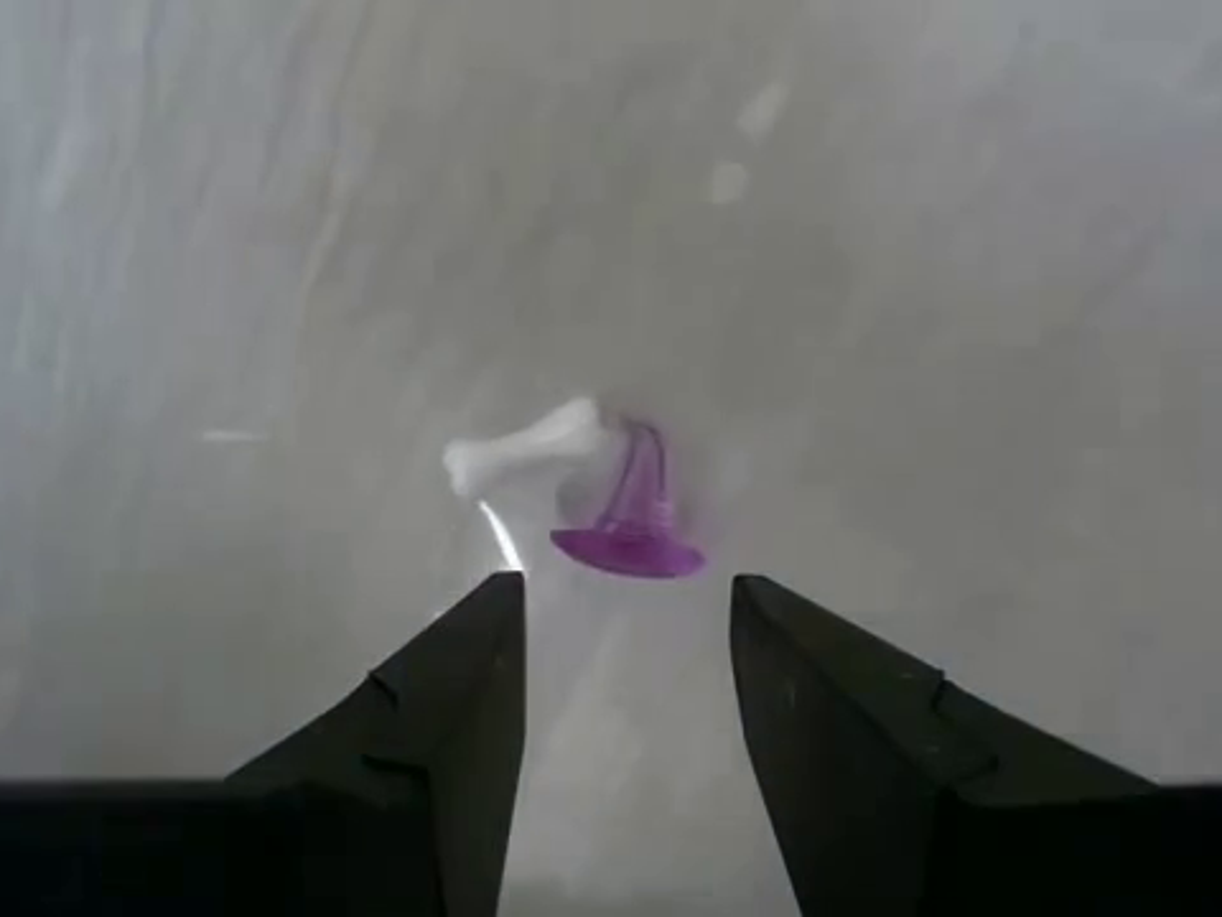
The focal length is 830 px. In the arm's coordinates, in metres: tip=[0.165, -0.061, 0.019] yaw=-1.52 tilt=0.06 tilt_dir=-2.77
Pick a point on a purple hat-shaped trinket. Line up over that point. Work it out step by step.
Purple hat-shaped trinket: at (625, 520)
Where the gripper would land: (619, 529)
Gap right in the image ~ 0.001 m
Gap up in the image ~ 0.001 m
Image right, in the arm's axes = (cos(yaw), sin(yaw)) = (cos(-1.52), sin(-1.52)) = (0.051, -0.999)
Image up, in the arm's axes = (-sin(yaw), cos(yaw)) = (0.999, 0.051)
Move = gap right * image right + gap up * image up = 0.001 * (0.051, -0.999) + 0.001 * (0.999, 0.051) = (0.001, -0.001) m
Goal = tip + move = (0.165, -0.061) + (0.001, -0.001) = (0.166, -0.062) m
Length of the move = sqrt(0.001**2 + (-0.001)**2) = 0.001 m
Lined up already (within 0.02 m)? 0.001 < 0.02, so yes
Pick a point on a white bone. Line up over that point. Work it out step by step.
White bone: at (518, 457)
Where the gripper would land: (619, 529)
Gap right in the image ~ -0.015 m
Gap up in the image ~ 0.012 m
Image right, in the arm's axes = (cos(yaw), sin(yaw)) = (cos(-1.52), sin(-1.52)) = (0.051, -0.999)
Image up, in the arm's axes = (-sin(yaw), cos(yaw)) = (0.999, 0.051)
Move = gap right * image right + gap up * image up = -0.015 * (0.051, -0.999) + 0.012 * (0.999, 0.051) = (0.011, 0.016) m
Goal = tip + move = (0.165, -0.061) + (0.011, 0.016) = (0.176, -0.045) m
Length of the move = sqrt(0.011**2 + 0.016**2) = 0.019 m
Lined up already (within 0.02 m)? 0.019 < 0.02, so yes
